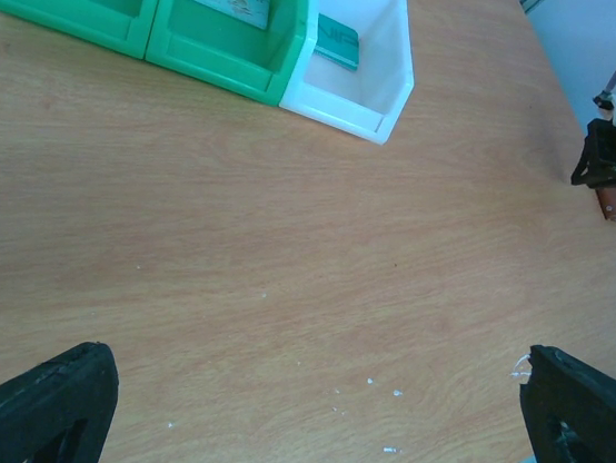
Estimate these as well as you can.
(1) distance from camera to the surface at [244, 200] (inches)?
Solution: 15.0 inches.
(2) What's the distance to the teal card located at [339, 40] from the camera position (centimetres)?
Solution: 51.2 centimetres.
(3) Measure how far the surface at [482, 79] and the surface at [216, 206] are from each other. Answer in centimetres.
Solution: 48.2 centimetres.
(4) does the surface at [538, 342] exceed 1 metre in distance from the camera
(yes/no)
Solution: No.
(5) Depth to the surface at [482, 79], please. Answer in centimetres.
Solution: 64.0 centimetres.
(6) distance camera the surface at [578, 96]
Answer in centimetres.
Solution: 76.3 centimetres.
